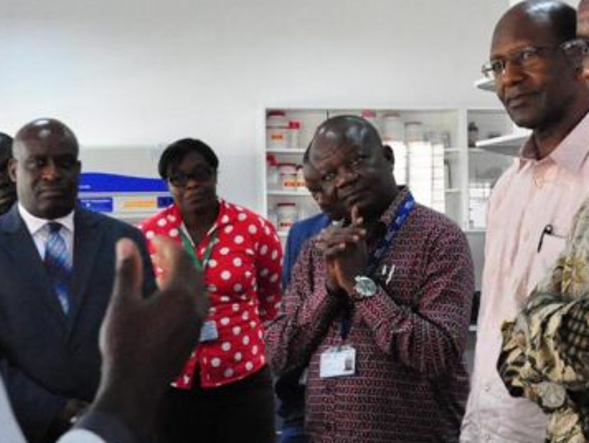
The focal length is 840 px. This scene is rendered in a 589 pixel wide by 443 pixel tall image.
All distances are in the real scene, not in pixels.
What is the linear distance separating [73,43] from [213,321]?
3.88 meters

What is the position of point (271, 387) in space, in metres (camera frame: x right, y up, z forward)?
(-0.09, -0.59, 3.06)

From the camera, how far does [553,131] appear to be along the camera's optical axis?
1.83 m

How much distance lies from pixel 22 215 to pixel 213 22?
14.3ft

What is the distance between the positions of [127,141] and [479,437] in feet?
16.2

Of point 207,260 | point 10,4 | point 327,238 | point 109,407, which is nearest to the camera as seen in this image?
point 109,407

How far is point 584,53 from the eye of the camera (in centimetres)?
142

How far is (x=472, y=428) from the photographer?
1749 millimetres

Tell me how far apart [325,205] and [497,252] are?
2.32ft

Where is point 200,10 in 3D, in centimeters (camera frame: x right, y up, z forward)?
(-72, 162, 639)

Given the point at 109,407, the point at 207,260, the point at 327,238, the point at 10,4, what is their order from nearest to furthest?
the point at 109,407, the point at 327,238, the point at 207,260, the point at 10,4

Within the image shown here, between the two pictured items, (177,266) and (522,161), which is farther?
(522,161)

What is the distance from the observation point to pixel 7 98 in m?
6.10

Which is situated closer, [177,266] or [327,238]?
[177,266]

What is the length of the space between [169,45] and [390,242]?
4712mm

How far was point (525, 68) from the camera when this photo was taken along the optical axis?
1811 millimetres

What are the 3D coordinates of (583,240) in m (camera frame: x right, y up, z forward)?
(0.45, -0.03, 1.37)

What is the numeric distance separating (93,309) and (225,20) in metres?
4.62

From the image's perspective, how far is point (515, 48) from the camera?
1822 mm

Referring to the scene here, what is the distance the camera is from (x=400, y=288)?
1937mm

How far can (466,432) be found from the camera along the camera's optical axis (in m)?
1.77

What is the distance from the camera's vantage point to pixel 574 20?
1.84 m

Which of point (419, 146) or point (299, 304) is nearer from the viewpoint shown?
point (299, 304)
